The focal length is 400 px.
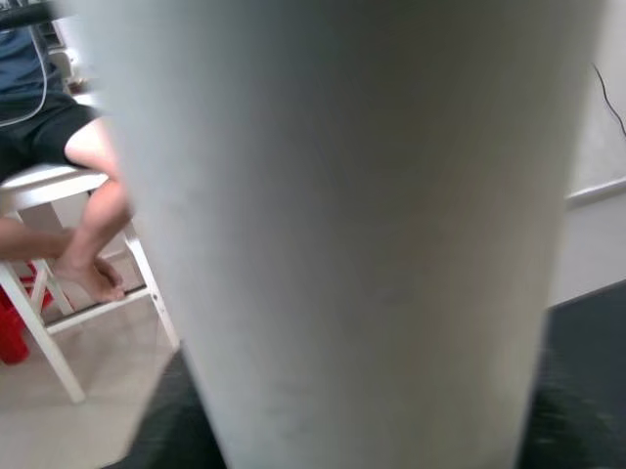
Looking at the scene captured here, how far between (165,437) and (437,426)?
42 millimetres

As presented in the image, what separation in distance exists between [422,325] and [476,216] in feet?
0.051

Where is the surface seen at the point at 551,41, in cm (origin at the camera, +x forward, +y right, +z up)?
(4.0, 2.5, 1.9)

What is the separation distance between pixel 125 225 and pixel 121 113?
3.721 feet

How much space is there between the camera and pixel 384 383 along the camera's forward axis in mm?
55

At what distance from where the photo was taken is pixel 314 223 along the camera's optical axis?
0.156 feet

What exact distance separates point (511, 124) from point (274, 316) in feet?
0.121

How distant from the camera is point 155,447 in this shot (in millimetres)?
59

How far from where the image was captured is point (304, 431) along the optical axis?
0.201 ft

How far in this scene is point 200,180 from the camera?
49 mm

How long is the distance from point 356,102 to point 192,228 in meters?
0.027

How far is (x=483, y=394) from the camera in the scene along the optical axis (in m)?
0.057

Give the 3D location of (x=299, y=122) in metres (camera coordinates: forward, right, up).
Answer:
(0.044, -0.001, 0.012)

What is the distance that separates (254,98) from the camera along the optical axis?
0.043 metres

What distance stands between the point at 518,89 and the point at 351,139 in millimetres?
18

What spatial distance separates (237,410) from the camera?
0.207ft

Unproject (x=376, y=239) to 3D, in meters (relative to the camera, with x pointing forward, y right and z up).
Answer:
(0.047, 0.008, -0.001)

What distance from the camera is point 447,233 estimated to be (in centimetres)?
4.7
